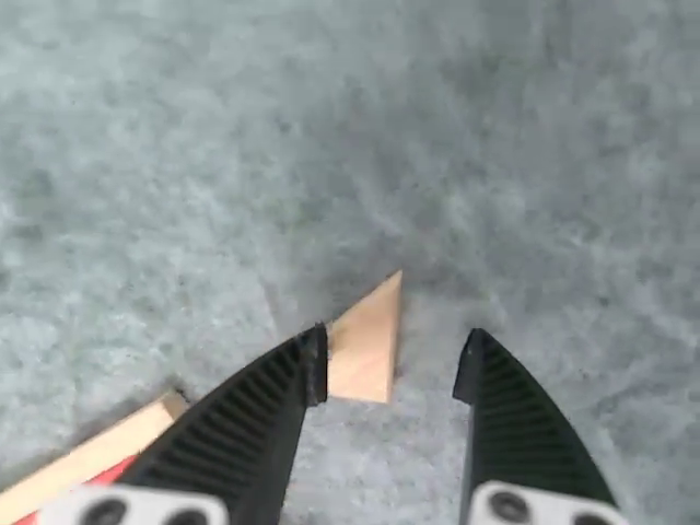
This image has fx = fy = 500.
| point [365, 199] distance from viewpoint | 12cm |
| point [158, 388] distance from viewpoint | 15cm |
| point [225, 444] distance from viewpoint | 9cm |
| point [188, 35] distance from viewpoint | 12cm |
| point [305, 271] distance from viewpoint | 13cm |
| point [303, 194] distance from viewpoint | 13cm |
